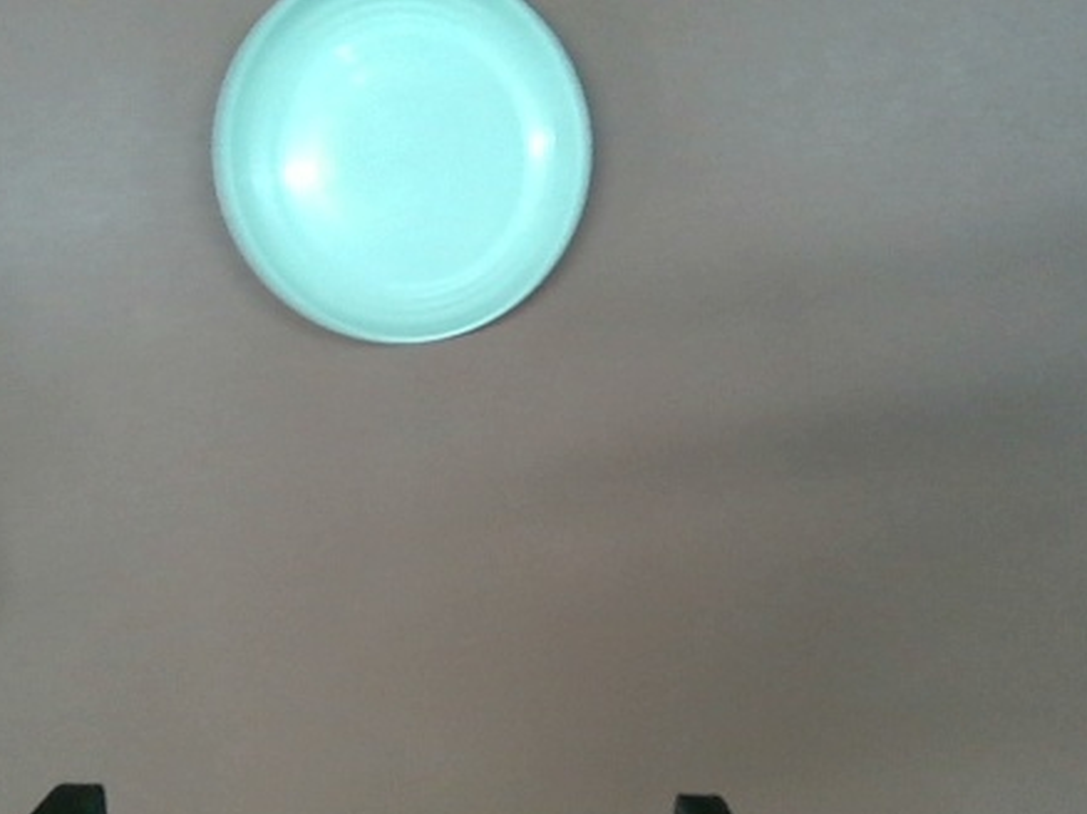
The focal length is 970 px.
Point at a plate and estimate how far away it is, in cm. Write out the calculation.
Pixel: (403, 140)
Endpoints: (214, 150), (589, 150)
Size in pixels = 589 - 214 = 375 px
Physical size ~ 20.2 cm
Distance = focal length * physical size / size in pixels = 970 * 20.2 / 375 = 52.3 cm
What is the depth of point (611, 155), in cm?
54.4
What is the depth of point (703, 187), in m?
0.550
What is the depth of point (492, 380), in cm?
57.4
